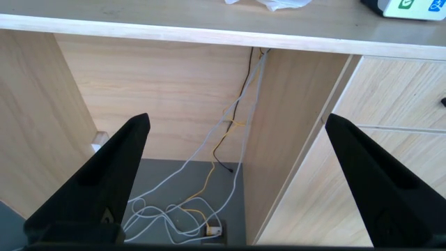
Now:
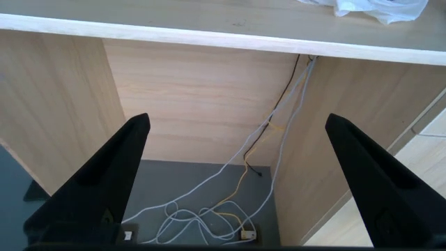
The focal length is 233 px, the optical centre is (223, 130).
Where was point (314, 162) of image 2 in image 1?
[266, 157]
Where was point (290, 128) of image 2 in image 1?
[253, 124]
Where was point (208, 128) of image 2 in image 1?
[174, 125]
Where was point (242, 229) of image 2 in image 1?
[206, 224]
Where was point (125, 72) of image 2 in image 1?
[82, 68]
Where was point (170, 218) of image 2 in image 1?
[136, 215]
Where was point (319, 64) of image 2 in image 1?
[269, 57]
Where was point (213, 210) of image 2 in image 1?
[180, 206]
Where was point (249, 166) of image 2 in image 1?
[218, 163]
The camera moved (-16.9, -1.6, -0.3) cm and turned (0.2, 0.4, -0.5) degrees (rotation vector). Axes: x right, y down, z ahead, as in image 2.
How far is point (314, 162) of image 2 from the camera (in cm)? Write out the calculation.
Match in image 1: (266, 157)
Lens distortion: small
With the camera's turn undone = (266, 157) rotated by (-0.2, -0.4, 0.5) degrees = (264, 158)
Parallax in x = 264 - 314 = -50 px
Pixels from centre = 264 - 223 = 41 px
Depth = (focal length * move right - pixels from centre * move ahead) / parallax = (233 * (-16.9) - 41 * (-0.3)) / (-50) = (-3937.7 - (-12.3)) / (-50) = -3925.4 / (-50) = 78.5 cm
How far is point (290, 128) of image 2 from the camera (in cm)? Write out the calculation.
Match in image 1: (253, 124)
Lens distortion: small
With the camera's turn undone = (253, 124) rotated by (-0.2, -0.4, 0.5) degrees = (251, 125)
Parallax in x = 251 - 290 = -39 px
Pixels from centre = 251 - 223 = 28 px
Depth = (focal length * move right - pixels from centre * move ahead) / parallax = (233 * (-16.9) - 28 * (-0.3)) / (-39) = (-3937.7 - (-8.4)) / (-39) = -3929.3 / (-39) = 100.8 cm
